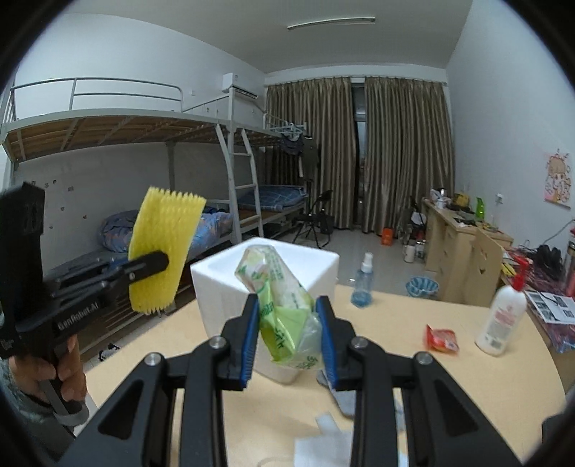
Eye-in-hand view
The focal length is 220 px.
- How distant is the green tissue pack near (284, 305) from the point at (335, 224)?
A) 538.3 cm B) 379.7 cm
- B
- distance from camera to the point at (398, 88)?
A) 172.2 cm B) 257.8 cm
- B
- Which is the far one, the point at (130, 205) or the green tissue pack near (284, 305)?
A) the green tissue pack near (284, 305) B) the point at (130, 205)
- B
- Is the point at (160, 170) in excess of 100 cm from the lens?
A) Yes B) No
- A
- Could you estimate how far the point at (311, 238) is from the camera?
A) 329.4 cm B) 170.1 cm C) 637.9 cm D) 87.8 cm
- A
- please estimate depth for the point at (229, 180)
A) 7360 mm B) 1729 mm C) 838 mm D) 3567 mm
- B
